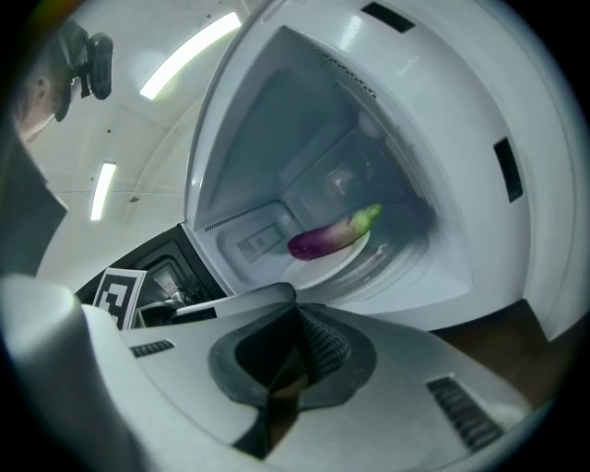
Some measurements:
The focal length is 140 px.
Question: When you look at this picture and think about how far things are from the camera, which would you say is nearer, the spot at (215, 154) or the spot at (195, 277)?
Answer: spot at (215, 154)

Question: From where this photo was taken, how far away is the spot at (206, 162)? (in cm)
Answer: 10.7

Question: How far is the spot at (171, 282) from me, looking through this camera? (in cm)
Answer: 18.0

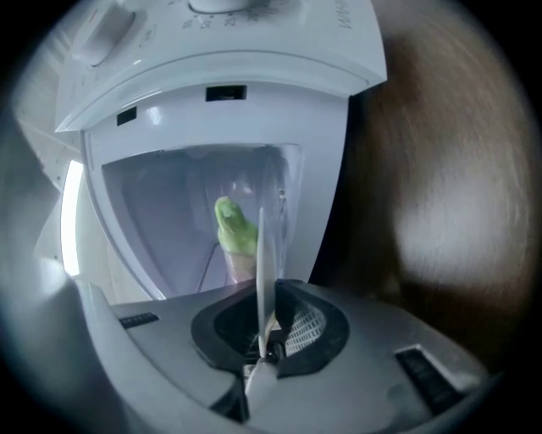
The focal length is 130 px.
Question: When you look at this picture and think about how far things are from the camera, which would you say is nearer, the plate at (263, 246) or the spot at (156, 227)?
Answer: plate at (263, 246)

Question: From where this photo was taken, how far away is the spot at (267, 256)? (in cm)
Answer: 10.0

Question: How far is the spot at (310, 196) from me, looking through this camera? (in cm)
Answer: 9.3

